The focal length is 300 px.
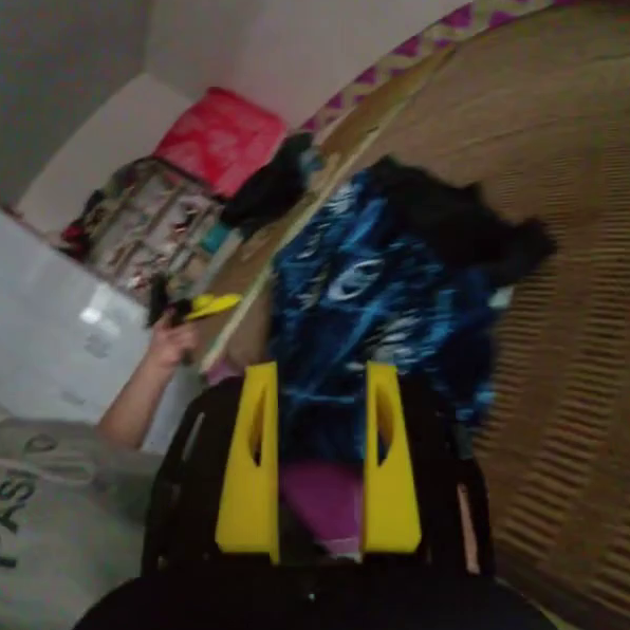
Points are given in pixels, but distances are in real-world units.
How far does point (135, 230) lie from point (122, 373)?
66.44 inches

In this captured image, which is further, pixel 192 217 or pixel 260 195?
pixel 192 217

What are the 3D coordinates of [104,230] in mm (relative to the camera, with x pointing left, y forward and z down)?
(2449, 2981, -1071)

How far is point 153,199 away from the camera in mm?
3231

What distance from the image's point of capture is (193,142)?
2.981 m

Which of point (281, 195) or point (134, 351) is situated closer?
point (281, 195)

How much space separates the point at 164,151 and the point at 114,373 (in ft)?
8.101

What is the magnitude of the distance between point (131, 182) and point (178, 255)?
1070mm

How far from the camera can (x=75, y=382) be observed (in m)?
2.429

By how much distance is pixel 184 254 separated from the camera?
11.477 feet

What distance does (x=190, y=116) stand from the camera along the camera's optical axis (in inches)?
116.00

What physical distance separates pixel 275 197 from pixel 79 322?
8.744 ft

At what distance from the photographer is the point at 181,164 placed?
2.978 metres

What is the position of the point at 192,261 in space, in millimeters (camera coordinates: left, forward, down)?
(1506, 3546, -692)

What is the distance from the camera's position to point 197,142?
2.985 meters

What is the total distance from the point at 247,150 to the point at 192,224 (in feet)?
3.552

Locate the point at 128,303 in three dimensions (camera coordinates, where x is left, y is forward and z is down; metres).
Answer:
(1.874, 2.698, -0.169)

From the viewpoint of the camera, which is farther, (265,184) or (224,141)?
(224,141)

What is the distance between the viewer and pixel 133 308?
273.1 cm

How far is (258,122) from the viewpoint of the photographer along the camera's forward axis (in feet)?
10.214

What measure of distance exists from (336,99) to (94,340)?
327.7 cm
